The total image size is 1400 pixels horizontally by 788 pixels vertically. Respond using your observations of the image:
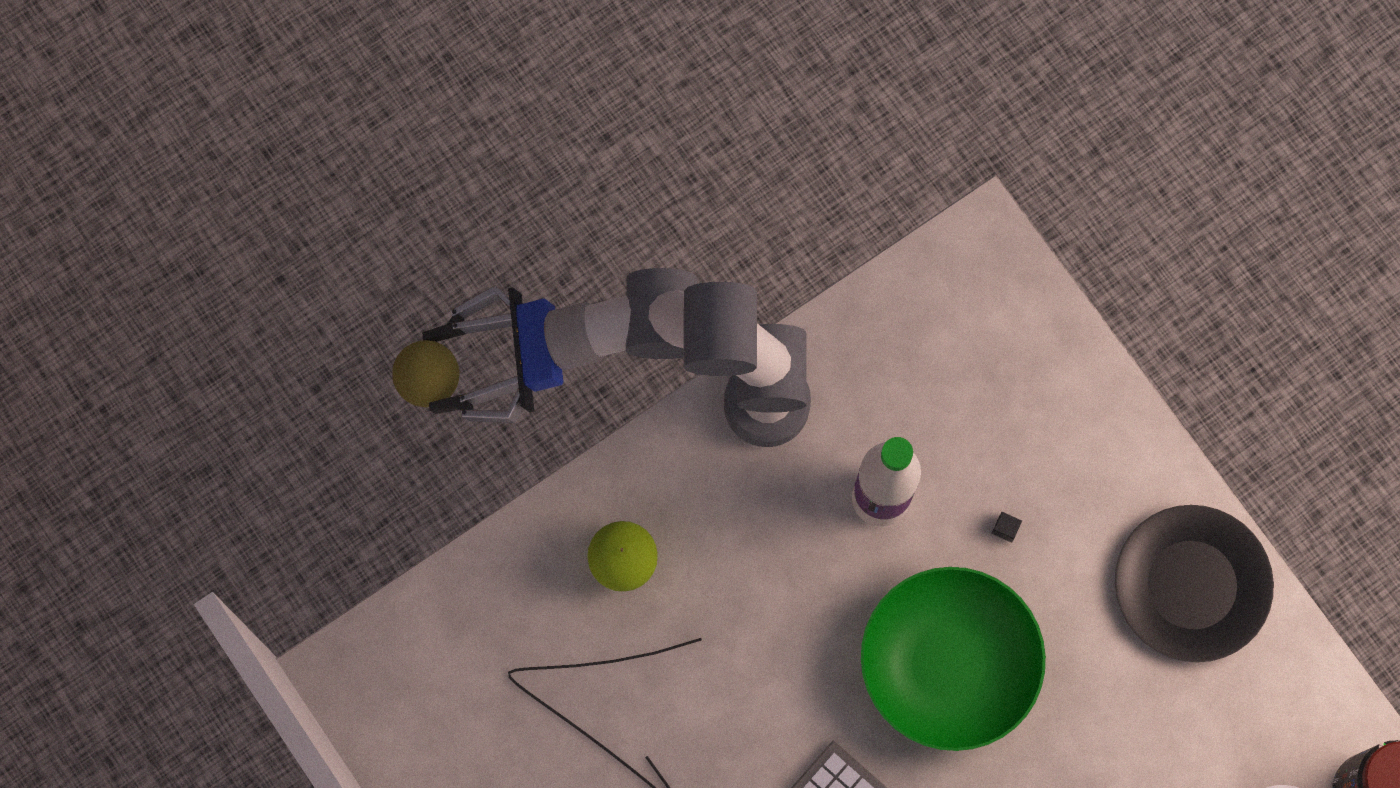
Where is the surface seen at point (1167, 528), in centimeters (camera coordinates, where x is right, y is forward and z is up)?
(48.1, 298.3, -13.8)

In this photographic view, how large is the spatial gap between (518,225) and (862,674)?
4.018 ft

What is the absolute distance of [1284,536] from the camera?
385.8 centimetres

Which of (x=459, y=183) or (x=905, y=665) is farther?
(x=459, y=183)

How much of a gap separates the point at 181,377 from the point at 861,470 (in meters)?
1.344

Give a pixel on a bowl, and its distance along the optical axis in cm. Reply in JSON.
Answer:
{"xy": [953, 658], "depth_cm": 295.9}

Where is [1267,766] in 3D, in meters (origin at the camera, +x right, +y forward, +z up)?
(0.575, 2.941, -0.378)

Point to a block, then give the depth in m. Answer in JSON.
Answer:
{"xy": [1006, 527], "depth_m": 2.972}

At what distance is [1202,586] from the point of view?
2978mm

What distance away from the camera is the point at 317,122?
3977mm

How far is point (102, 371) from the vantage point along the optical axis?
12.781 feet

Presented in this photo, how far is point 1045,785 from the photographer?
2.934 metres

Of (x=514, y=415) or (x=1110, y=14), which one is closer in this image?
(x=514, y=415)

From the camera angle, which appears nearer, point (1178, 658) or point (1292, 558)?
point (1178, 658)

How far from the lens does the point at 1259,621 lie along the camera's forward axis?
9.707 feet

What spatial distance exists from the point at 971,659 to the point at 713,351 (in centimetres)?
50.1

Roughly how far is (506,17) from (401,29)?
0.146 m

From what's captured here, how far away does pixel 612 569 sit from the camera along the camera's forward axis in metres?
2.919

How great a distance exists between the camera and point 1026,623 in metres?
2.937
